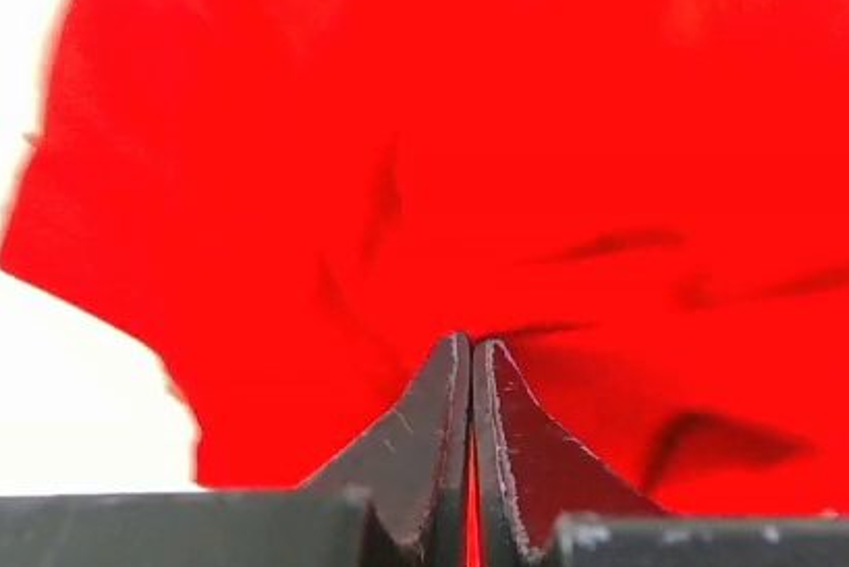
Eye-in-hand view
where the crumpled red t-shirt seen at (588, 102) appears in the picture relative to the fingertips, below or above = above
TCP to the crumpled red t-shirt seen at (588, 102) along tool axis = 0.088 m
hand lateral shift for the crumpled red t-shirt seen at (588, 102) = 0.030 m to the right
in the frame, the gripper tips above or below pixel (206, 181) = below
